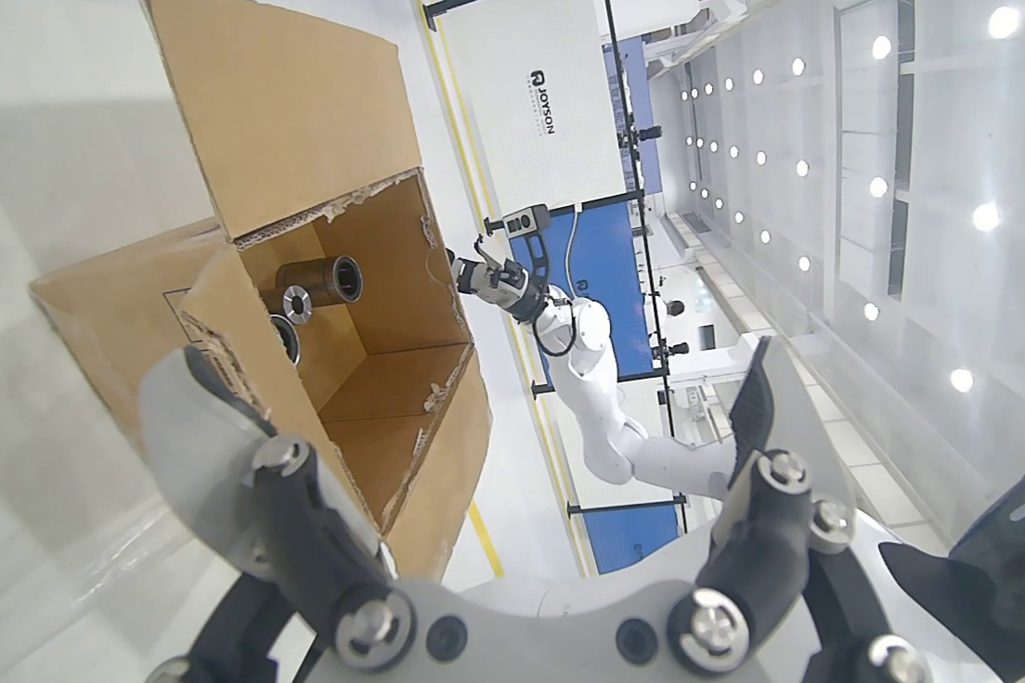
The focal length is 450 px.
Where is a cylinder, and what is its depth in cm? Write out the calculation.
Position in the image: (330, 278)
Edge pixels: (316, 259), (322, 306)
Apparent size = sqrt((322 - 316)**2 + (306 - 259)**2) = 47 px
Actual size ~ 4.8 cm
Distance = focal length * actual size / apparent size = 450 * 4.8 / 47 = 46.0 cm
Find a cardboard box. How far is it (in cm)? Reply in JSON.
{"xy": [296, 112], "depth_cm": 26.1}
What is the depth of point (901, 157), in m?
4.849
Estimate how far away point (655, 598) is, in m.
0.061
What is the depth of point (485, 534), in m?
2.566
